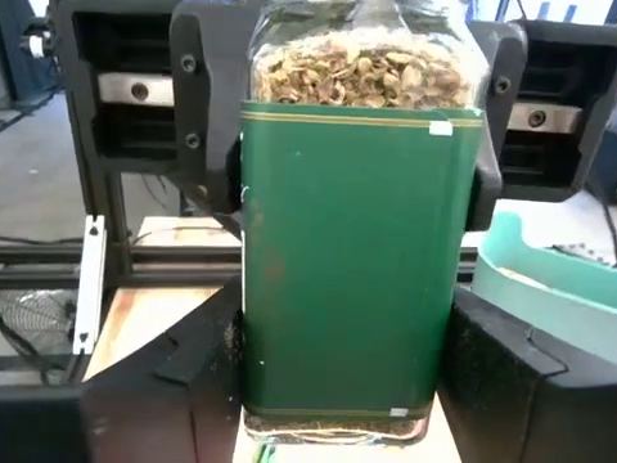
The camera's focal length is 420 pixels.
measured depth of the spot at pixel (423, 148) (meters): 0.074
deeper object, the spot at pixel (205, 90) vs the spot at pixel (454, 79): spot at pixel (205, 90)
farther from lens, the spot at pixel (422, 19) or the spot at pixel (85, 319): spot at pixel (85, 319)
